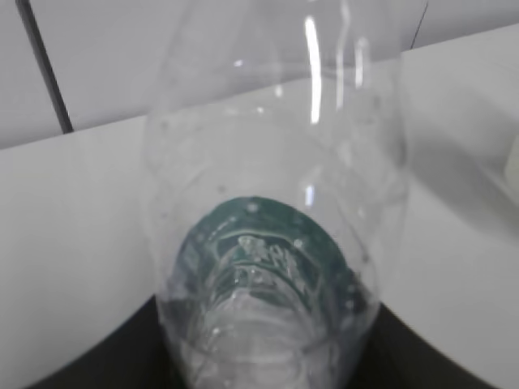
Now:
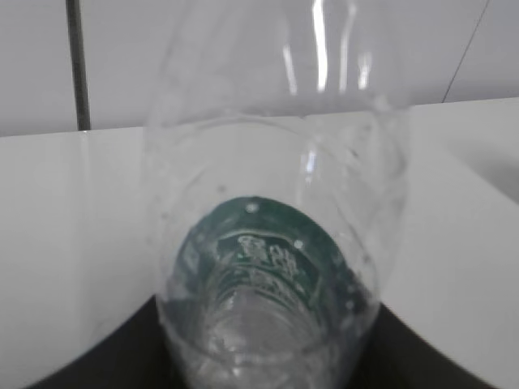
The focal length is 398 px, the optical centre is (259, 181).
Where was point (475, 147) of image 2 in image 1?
[431, 101]
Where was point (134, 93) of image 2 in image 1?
[107, 95]
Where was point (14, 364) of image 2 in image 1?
[42, 348]
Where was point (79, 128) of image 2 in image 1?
[66, 131]
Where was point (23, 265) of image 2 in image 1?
[37, 271]
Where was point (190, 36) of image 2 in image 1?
[148, 35]
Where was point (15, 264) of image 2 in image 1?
[31, 271]
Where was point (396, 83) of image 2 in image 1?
[362, 37]
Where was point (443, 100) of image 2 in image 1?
[411, 46]
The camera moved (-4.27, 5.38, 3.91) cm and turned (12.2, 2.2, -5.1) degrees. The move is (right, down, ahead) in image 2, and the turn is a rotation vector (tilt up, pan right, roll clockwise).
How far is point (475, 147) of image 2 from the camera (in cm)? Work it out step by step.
Same point in image 1: (431, 101)
Lens distortion: small
With the camera's turn undone = (431, 101) rotated by (-12.2, -2.2, 5.1) degrees = (413, 202)
Parallax in x = 413 - 475 = -62 px
Pixels from centre = 413 - 259 = 154 px
Depth = (focal length × move right - pixels from centre × move ahead) / parallax = (398 × (-4.27) - 154 × 3.91) / (-62) = (-1699.46 - 602.14) / (-62) = -2301.6 / (-62) = 37.1 cm
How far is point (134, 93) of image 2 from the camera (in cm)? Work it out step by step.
Same point in image 1: (107, 95)
Lens distortion: small
With the camera's turn undone = (107, 95) rotated by (-12.2, -2.2, 5.1) degrees = (98, 167)
Parallax in y = 167 - 93 = 74 px
Pixels from centre = 167 - 181 = -14 px
Depth = (focal length × move down - pixels from centre × move ahead) / parallax = (398 × 5.38 - (-14) × 3.91) / 74 = (2141.24 - (-54.74)) / 74 = 2195.98 / 74 = 29.7 cm
